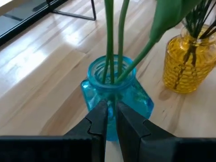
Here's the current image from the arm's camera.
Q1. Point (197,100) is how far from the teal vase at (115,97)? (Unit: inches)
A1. 7.1 inches.

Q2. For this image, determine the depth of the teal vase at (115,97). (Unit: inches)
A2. 5.4 inches.

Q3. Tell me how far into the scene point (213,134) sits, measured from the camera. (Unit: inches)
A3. 8.3 inches.

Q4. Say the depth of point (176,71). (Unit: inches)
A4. 9.2 inches.

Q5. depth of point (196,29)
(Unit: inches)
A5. 7.6 inches.

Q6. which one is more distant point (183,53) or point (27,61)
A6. Point (27,61).

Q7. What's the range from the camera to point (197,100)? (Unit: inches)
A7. 9.7 inches.

